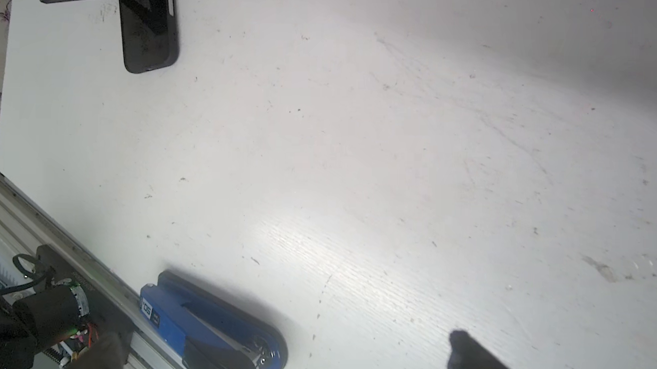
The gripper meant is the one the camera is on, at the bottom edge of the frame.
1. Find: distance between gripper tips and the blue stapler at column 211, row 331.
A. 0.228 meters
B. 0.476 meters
A
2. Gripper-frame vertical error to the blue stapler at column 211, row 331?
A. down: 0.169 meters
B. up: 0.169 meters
A
